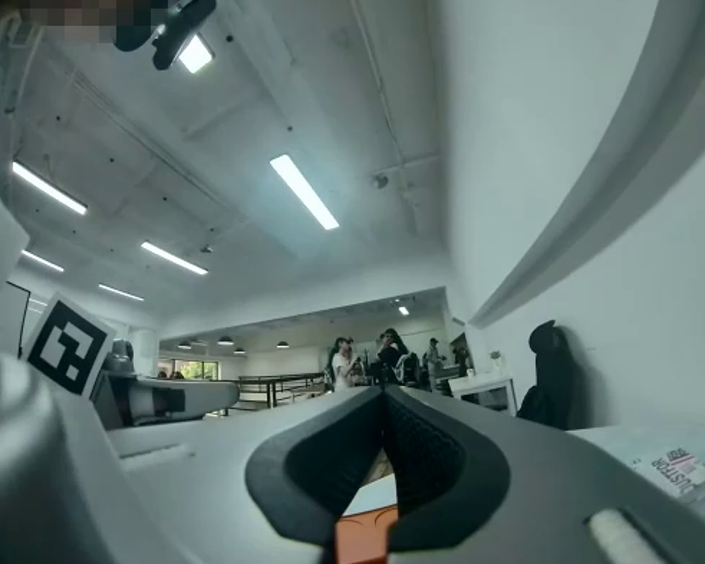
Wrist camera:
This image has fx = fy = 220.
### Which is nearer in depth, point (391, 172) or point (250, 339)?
point (391, 172)

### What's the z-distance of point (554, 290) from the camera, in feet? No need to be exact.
~3 feet

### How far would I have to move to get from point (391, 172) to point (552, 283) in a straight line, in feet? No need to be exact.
~7 feet

